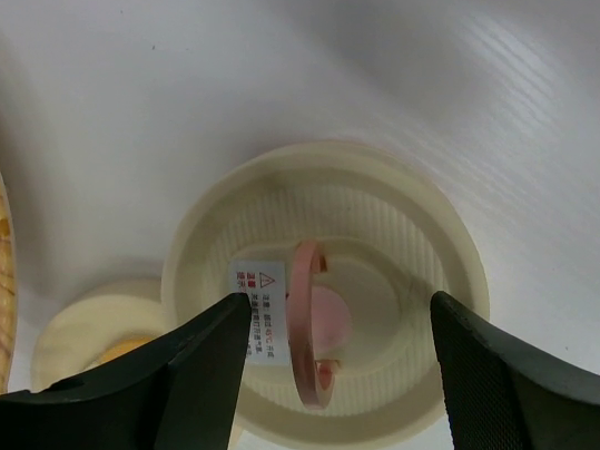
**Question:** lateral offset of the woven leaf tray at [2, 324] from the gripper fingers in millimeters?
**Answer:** 147 left

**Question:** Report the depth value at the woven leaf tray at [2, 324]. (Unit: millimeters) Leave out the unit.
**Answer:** 189

